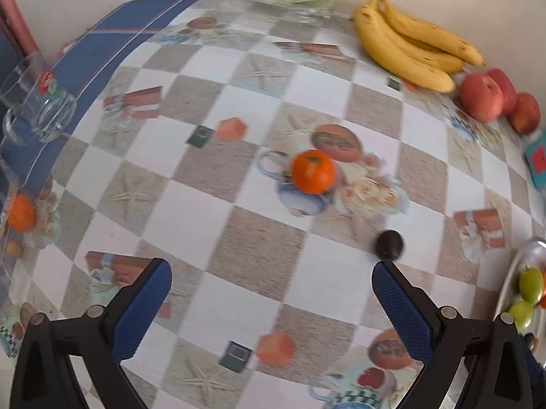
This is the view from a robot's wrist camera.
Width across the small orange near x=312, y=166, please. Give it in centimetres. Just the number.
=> 4
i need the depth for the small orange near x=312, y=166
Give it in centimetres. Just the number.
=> 18
